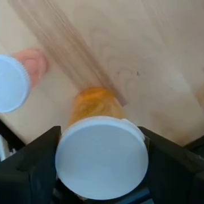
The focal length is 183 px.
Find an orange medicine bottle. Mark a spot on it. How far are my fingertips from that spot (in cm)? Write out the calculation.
Where the fingertips would meet: at (101, 130), depth ≈ 10.9 cm
Orange medicine bottle: at (92, 105), depth ≈ 12.4 cm
Ahead = object depth - fingertip depth = 12.4 - 10.9 = 1.5 cm
Right of the fingertips ≈ -0.5 cm
Down from the fingertips ≈ -1.5 cm
Total distance = √(ahead² + right² + down²) = √(1.5² + (-0.5)² + (-1.5)²) = 2.2 cm
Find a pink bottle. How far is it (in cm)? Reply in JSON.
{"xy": [1, 82], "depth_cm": 7.9}
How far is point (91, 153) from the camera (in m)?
0.081
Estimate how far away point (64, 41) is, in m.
0.131
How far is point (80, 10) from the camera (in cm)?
12.4
